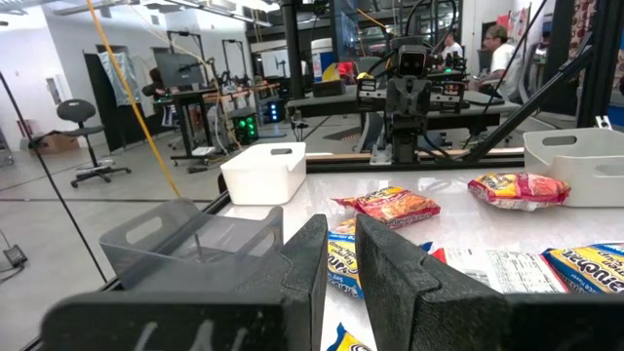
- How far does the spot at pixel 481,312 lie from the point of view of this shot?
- 4.0 cm
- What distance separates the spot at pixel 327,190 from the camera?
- 67.0 cm
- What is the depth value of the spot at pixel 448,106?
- 56.4 cm
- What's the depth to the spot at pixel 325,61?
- 128.8 cm
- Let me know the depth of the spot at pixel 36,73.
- 465.3 cm
